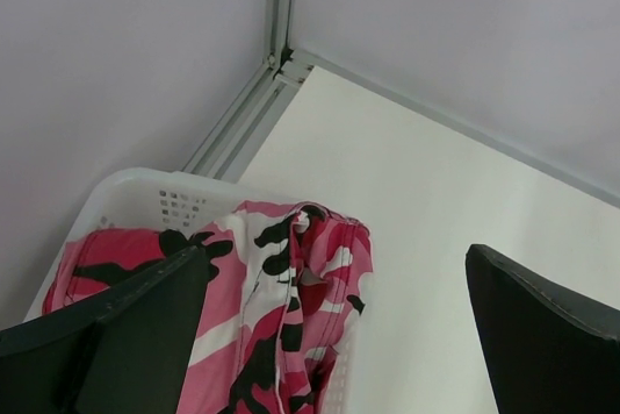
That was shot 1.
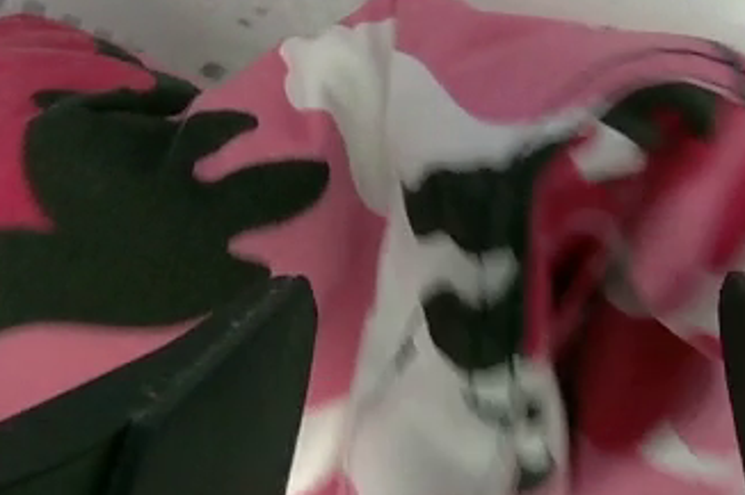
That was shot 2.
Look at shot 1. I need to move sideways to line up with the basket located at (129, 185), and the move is 19.1 centimeters left.
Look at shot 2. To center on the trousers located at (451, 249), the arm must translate left.
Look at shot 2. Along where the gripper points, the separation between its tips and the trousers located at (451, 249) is 1.0 centimeters.
